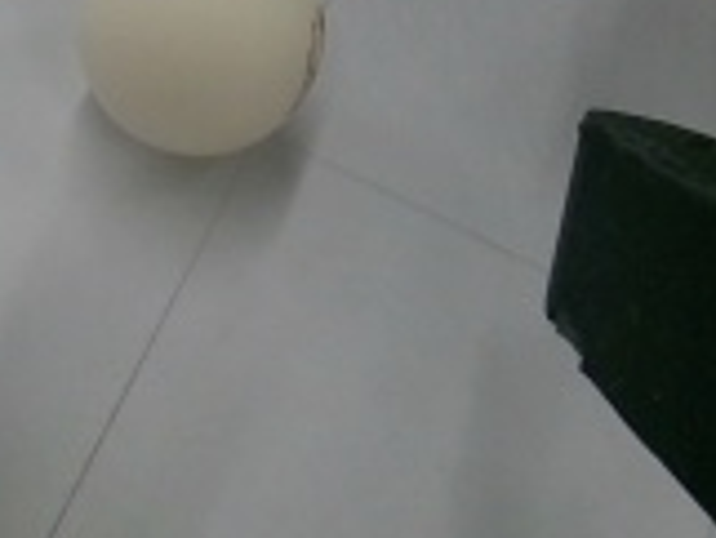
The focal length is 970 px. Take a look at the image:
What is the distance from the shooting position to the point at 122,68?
0.144 m

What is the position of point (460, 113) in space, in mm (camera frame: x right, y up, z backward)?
(19, 31, -198)

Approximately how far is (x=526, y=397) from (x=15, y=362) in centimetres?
8.4

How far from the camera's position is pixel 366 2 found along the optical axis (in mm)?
205

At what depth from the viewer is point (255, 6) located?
0.469ft

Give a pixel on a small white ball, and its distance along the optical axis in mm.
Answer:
(197, 28), 139 mm

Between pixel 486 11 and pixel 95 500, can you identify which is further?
pixel 486 11

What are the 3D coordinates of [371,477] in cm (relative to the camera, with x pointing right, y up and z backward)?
(0.1, -3.2, -15.2)

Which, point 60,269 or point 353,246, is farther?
point 353,246

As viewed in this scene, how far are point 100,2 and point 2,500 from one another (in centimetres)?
7.6

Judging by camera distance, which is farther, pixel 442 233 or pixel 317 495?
pixel 442 233

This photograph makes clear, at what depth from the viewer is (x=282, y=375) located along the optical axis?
0.509 ft

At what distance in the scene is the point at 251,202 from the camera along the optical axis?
6.68 inches

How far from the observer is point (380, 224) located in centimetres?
17.7

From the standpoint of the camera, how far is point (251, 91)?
5.74 inches

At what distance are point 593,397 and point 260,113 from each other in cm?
7.4

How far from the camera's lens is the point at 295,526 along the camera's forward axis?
14.3cm

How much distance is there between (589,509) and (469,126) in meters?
0.075
